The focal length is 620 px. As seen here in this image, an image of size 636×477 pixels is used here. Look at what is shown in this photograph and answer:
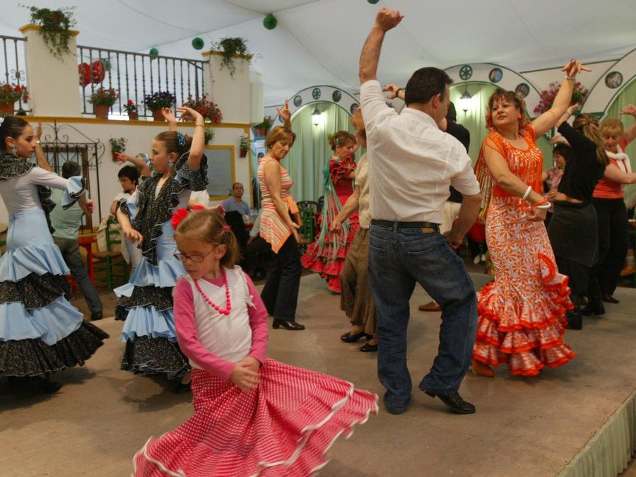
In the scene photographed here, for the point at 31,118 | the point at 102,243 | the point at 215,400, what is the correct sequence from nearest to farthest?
the point at 215,400, the point at 102,243, the point at 31,118

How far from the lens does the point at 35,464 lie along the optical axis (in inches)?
102

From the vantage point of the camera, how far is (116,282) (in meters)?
7.57

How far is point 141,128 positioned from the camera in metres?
9.93

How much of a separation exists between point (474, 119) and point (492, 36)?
1930 mm

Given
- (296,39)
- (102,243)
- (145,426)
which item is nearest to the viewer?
(145,426)

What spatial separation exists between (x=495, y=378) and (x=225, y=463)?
2094 mm

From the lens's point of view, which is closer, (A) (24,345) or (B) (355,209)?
(A) (24,345)

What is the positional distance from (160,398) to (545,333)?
2.14 m

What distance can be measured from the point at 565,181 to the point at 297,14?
7481 millimetres

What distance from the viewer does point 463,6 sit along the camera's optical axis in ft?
30.2

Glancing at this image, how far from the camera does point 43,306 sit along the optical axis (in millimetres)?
3324

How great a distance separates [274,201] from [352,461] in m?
2.41

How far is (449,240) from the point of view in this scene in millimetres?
3043

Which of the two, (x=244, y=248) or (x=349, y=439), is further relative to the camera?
(x=244, y=248)

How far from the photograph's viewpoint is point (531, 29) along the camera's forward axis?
928 cm

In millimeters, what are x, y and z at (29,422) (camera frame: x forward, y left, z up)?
(3045, 1445, -923)

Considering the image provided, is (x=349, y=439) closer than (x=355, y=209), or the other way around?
(x=349, y=439)

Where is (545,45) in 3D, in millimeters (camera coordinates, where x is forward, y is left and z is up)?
(9531, -3416, 2907)

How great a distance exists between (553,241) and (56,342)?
3.48 m

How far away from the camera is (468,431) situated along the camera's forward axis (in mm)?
2848

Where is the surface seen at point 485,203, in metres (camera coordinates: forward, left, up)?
(3.93, -1.04, 0.22)

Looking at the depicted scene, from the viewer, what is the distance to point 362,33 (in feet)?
34.3
